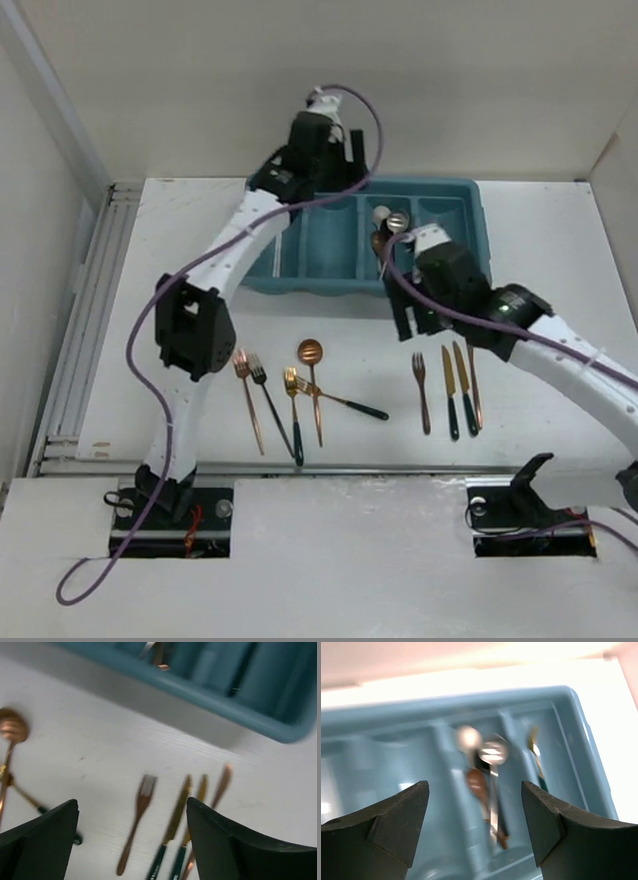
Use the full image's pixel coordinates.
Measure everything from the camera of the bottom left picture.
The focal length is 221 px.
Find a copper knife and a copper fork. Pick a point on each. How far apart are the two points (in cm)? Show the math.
Copper knife: at (219, 787), depth ≈ 33.5 cm
Copper fork: at (140, 809), depth ≈ 33.2 cm
Offset in the image plane ≈ 12.6 cm
Depth offset = 33.5 - 33.2 = 0.3 cm
Total distance = √(offset in the image plane² + depth offset²) = √(12.6² + 0.3²) = 12.6 cm
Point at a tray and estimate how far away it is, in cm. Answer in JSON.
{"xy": [222, 703], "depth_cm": 23.4}
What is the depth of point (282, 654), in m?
0.299
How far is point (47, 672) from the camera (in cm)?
31.5
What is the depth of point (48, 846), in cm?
10.0
